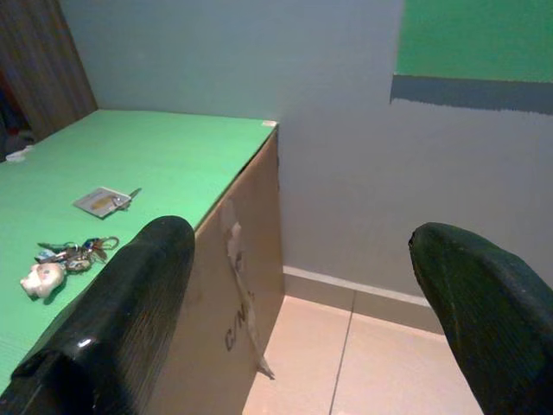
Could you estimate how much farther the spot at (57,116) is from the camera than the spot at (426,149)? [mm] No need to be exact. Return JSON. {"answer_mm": 196}
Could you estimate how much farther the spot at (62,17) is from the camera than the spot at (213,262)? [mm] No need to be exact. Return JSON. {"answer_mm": 245}
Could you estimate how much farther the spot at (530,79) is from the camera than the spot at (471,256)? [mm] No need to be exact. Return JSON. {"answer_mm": 427}
